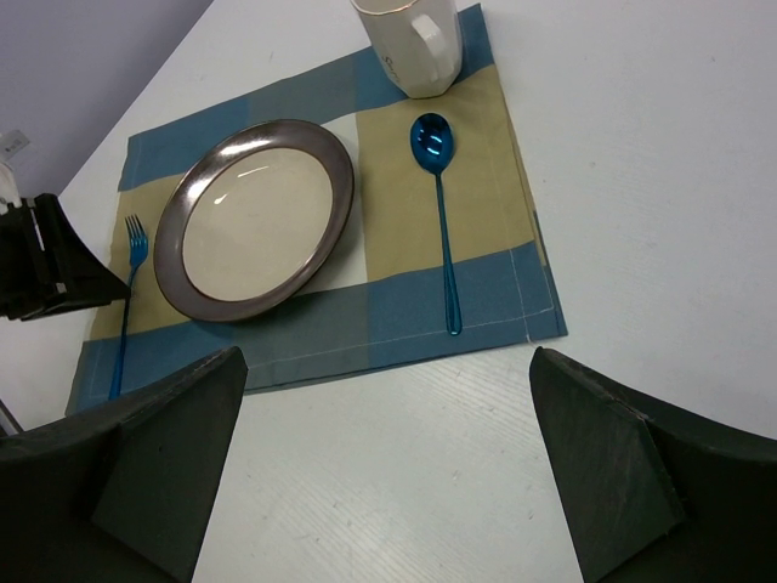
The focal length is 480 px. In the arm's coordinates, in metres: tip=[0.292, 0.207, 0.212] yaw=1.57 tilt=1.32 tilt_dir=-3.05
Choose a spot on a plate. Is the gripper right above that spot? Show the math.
Plate: pixel (255, 219)
Where the gripper would land: (491, 444)
Offset right in the image ≈ -0.210 m
Offset up in the image ≈ 0.225 m
Image right, in the arm's axes = (cos(yaw), sin(yaw)) = (cos(1.57), sin(1.57)) = (0.001, 1.000)
Image up, in the arm's axes = (-sin(yaw), cos(yaw)) = (-1.000, 0.001)
Move = offset right × image right + offset up × image up = -0.210 × (0.001, 1.000) + 0.225 × (-1.000, 0.001) = (-0.225, -0.210) m
Goal = tip + move = (0.292, 0.207) + (-0.225, -0.210) = (0.067, -0.003) m
Distance to move = √((-0.225)² + (-0.210)²) = 0.308 m
Lined up (within 0.02 m)? 0.308 ≥ 0.02, so no
